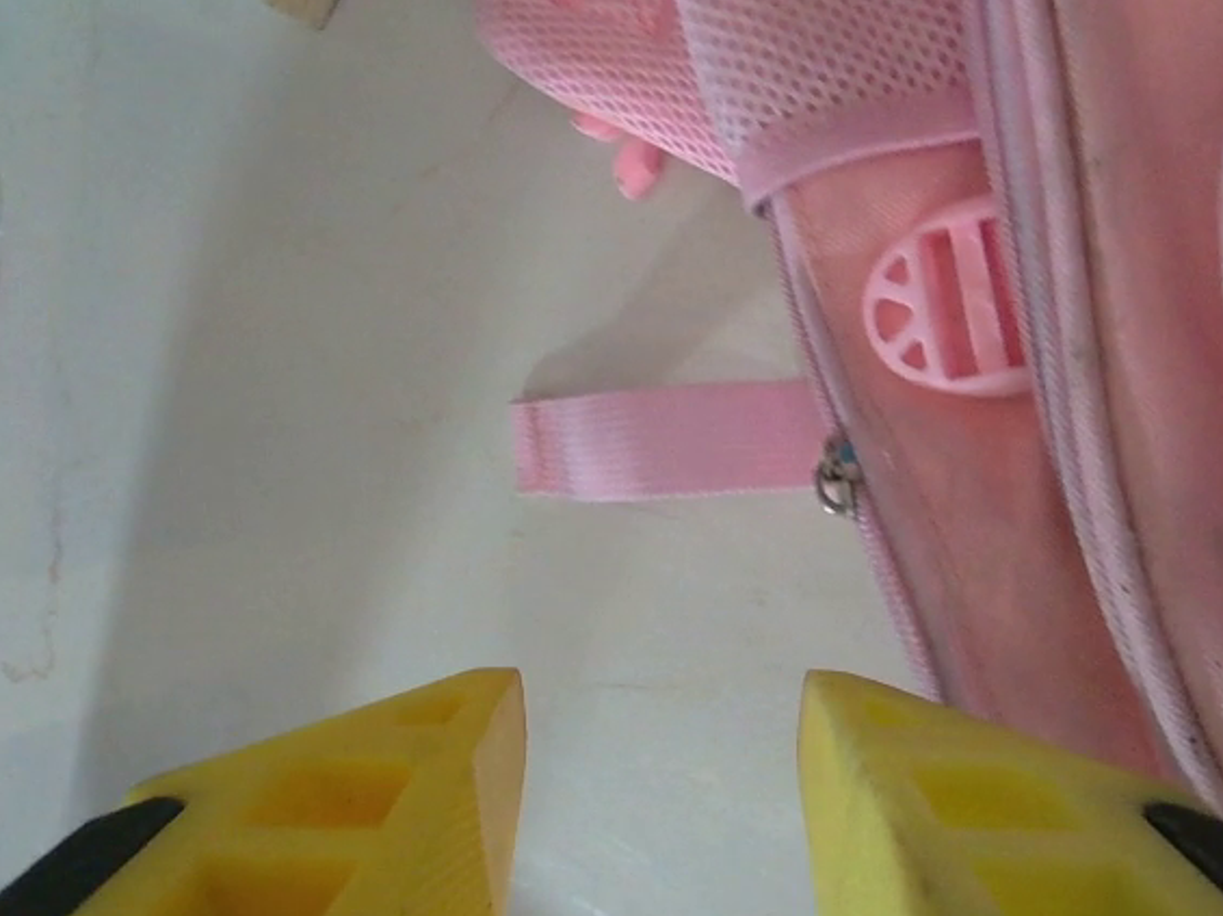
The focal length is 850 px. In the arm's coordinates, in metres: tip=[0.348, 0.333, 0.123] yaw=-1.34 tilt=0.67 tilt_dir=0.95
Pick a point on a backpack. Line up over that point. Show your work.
Backpack: pixel (1044, 321)
Where the gripper would land: (878, 572)
Gap right in the picture ≈ 0.036 m
Gap up in the picture ≈ 0.047 m
Picture right, in the arm's axes = (cos(yaw), sin(yaw)) = (cos(-1.34), sin(-1.34)) = (0.229, -0.973)
Picture up, in the arm's axes = (-sin(yaw), cos(yaw)) = (0.973, 0.229)
Move = gap right * picture right + gap up * picture up = 0.036 * (0.229, -0.973) + 0.047 * (0.973, 0.229) = (0.054, -0.024) m
New position = tip + move = (0.348, 0.333) + (0.054, -0.024) = (0.402, 0.309) m
Distance to move = sqrt(0.054^2 + (-0.024)^2) = 0.059 m
Already lined up (within 0.02 m)? 0.059 >= 0.02, so no
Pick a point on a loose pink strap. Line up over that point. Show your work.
Loose pink strap: pixel (665, 436)
Where the gripper would land: (878, 572)
Gap right in the picture ≈ -0.051 m
Gap up in the picture ≈ 0.028 m
Picture right, in the arm's axes = (cos(yaw), sin(yaw)) = (cos(-1.34), sin(-1.34)) = (0.229, -0.973)
Picture up, in the arm's axes = (-sin(yaw), cos(yaw)) = (0.973, 0.229)
Move = gap right * picture right + gap up * picture up = -0.051 * (0.229, -0.973) + 0.028 * (0.973, 0.229) = (0.016, 0.056) m
New position = tip + move = (0.348, 0.333) + (0.016, 0.056) = (0.364, 0.389) m
Distance to move = sqrt(0.016^2 + 0.056^2) = 0.058 m
Already lined up (within 0.02 m)? 0.058 >= 0.02, so no
